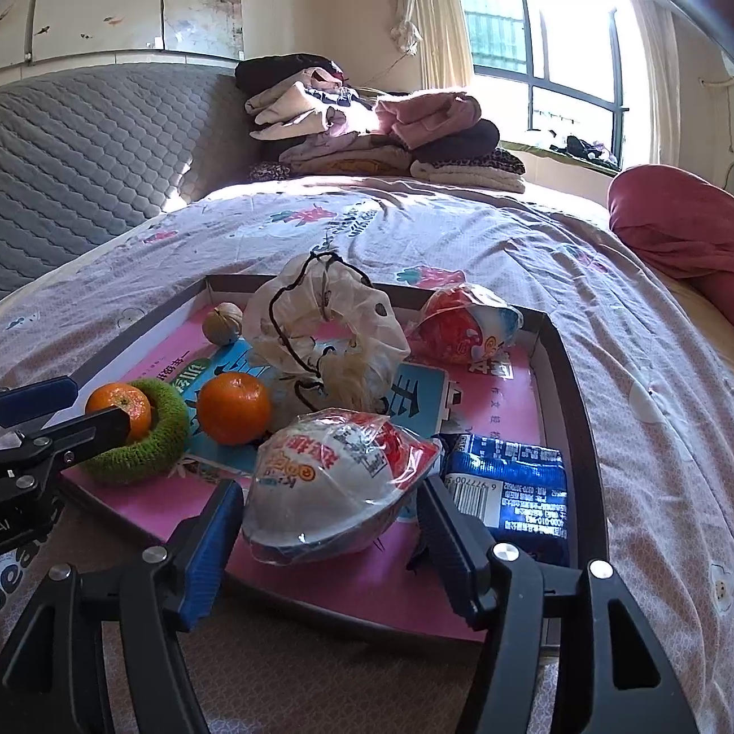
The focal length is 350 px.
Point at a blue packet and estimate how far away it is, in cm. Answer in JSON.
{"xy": [510, 485], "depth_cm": 11.5}
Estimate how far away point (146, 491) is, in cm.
15.3
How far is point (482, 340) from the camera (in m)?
0.19
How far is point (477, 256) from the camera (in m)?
0.37
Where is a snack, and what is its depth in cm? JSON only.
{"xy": [334, 477], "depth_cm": 9.8}
